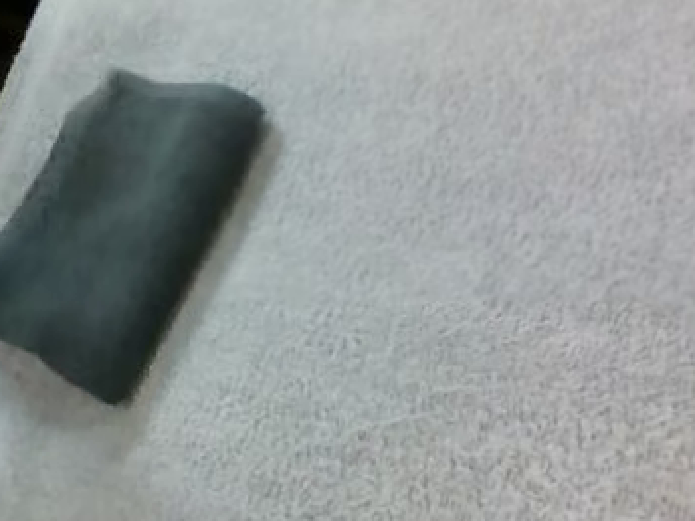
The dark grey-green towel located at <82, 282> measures 14.5 cm across.
